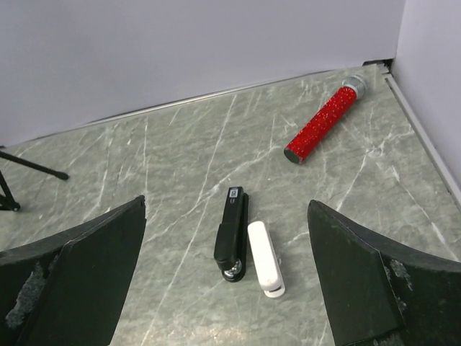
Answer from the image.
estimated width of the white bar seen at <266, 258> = 0.03 m
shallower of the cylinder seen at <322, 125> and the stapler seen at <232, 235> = The stapler
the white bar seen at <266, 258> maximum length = 0.11 m
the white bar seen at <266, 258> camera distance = 0.38 m
